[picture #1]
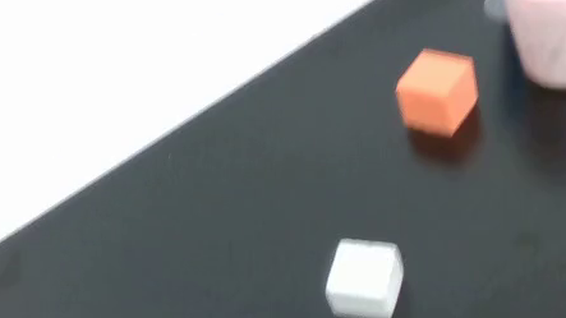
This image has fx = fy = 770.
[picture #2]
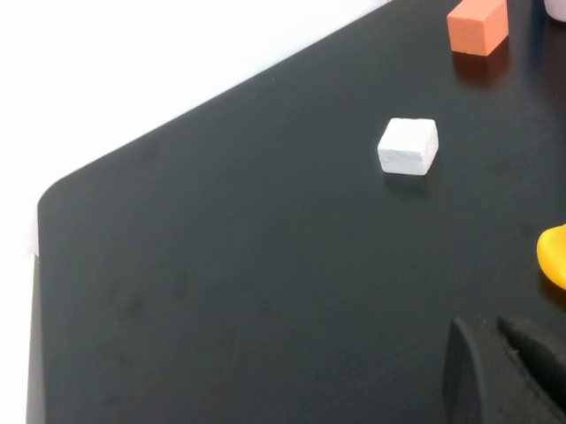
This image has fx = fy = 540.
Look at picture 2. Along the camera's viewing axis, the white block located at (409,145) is 15.5 in out.
